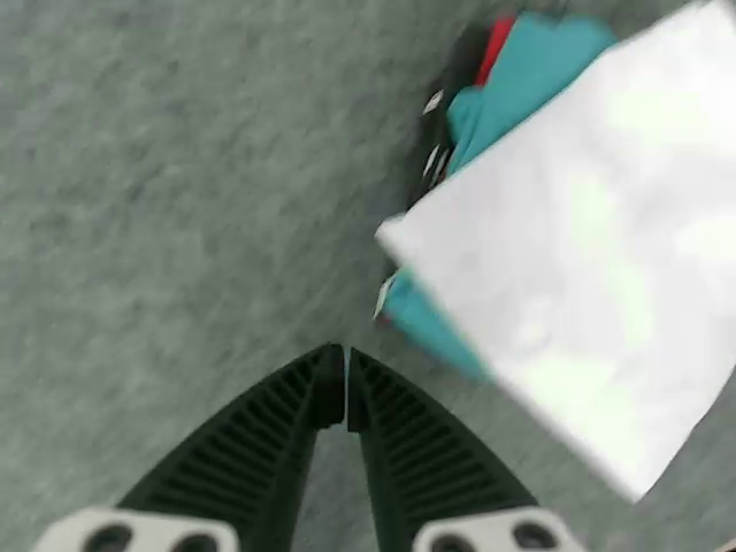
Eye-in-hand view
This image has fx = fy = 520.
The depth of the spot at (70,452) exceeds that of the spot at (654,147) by 50 mm.
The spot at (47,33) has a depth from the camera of 279 mm.
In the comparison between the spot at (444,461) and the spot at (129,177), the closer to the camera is the spot at (444,461).
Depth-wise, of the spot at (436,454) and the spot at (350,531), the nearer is the spot at (436,454).
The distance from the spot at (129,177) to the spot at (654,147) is 264 mm.
